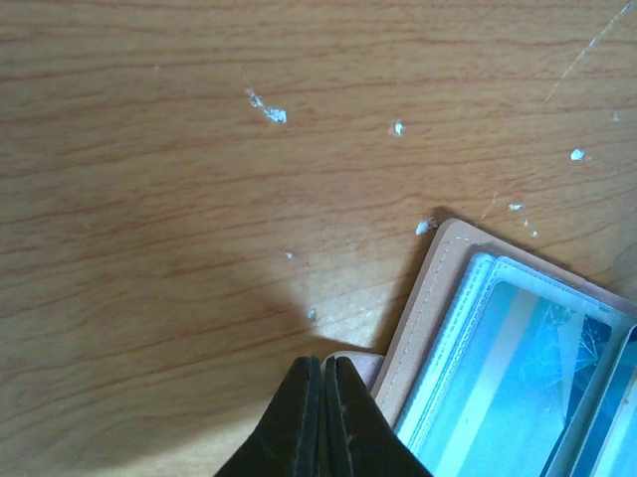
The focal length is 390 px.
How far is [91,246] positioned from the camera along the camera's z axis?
0.082 m

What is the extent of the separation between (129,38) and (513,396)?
0.444 feet

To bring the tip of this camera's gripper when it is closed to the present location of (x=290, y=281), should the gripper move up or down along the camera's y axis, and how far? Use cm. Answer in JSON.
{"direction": "up", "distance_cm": 2.4}

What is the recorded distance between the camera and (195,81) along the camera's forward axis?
8.3 cm

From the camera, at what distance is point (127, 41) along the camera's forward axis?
0.254ft

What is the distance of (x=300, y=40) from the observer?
0.088m

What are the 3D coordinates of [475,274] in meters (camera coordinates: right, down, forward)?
(0.043, 0.010, 0.105)

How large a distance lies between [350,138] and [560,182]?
71mm

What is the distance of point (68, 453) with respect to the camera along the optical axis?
88 millimetres

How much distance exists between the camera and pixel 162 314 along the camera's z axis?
0.293 ft

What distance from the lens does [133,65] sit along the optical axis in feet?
0.258

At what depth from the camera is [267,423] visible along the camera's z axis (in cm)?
6.2

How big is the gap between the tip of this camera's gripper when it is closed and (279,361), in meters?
0.012

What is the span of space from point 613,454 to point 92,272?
0.172 metres

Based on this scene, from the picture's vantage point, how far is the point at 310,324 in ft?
0.332

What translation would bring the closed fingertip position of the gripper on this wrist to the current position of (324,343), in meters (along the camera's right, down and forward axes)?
(0.001, -0.007, 0.009)

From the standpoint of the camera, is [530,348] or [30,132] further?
[530,348]

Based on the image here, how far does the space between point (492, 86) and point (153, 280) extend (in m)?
0.100

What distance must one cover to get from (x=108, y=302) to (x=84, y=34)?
5.5cm

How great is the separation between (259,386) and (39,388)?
0.160 ft

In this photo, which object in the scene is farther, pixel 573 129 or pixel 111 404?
pixel 573 129

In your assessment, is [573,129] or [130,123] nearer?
[130,123]

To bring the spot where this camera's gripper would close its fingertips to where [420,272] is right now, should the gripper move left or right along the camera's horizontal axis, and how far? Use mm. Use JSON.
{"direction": "right", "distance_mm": 28}

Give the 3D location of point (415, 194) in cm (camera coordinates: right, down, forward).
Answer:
(2.7, -1.2, 10.4)

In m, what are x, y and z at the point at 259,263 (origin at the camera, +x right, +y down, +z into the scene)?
(-0.014, 0.006, 0.094)
